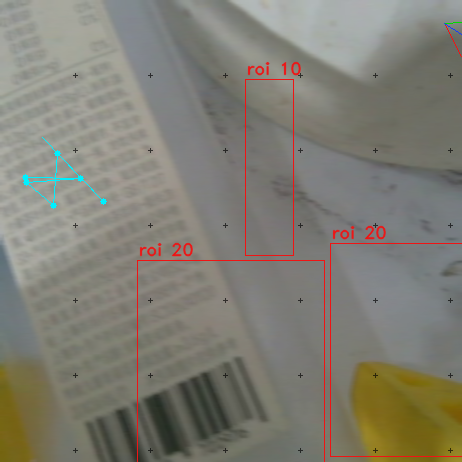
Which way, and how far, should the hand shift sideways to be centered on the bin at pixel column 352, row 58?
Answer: right 1.1 inches
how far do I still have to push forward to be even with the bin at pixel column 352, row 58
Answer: 0.4 inches
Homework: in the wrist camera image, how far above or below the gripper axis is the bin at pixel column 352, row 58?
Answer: up 2.8 inches
